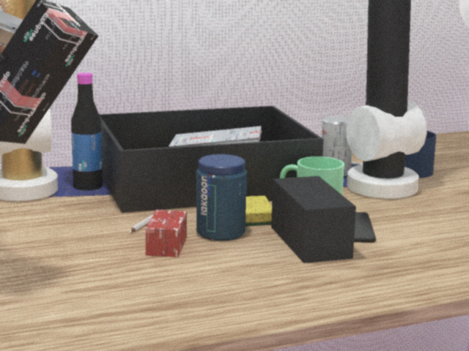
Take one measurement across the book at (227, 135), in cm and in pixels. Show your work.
Real span ~ 18.1 cm
Edges: (172, 141), (260, 133)
Span in the image = sqrt((260 - 172)**2 + (141 - 133)**2) = 88 px
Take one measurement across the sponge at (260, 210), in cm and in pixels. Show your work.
Real span ~ 4.5 cm
Edges: (246, 210), (271, 210)
Span in the image = 271 - 246 = 25 px
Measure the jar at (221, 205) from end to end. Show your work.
Real span ~ 15.1 cm
Edges: (221, 154), (221, 240)
Span in the image = 240 - 154 = 86 px
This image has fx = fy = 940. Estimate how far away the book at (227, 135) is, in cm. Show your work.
Distance = focal length * real span / span in the image = 940 * 18.1 / 88 = 193.3 cm
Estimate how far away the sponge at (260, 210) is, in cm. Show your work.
Distance = focal length * real span / span in the image = 940 * 4.5 / 25 = 169.2 cm
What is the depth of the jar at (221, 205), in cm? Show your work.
Distance = focal length * real span / span in the image = 940 * 15.1 / 86 = 165.0 cm
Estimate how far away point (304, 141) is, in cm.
182.0
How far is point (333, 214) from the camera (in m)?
1.52
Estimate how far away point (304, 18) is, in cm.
252.4
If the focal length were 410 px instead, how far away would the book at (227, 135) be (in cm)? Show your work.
Distance = focal length * real span / span in the image = 410 * 18.1 / 88 = 84.3 cm
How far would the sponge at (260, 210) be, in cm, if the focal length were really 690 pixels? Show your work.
Distance = focal length * real span / span in the image = 690 * 4.5 / 25 = 124.2 cm
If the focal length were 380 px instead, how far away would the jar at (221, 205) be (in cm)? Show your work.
Distance = focal length * real span / span in the image = 380 * 15.1 / 86 = 66.7 cm
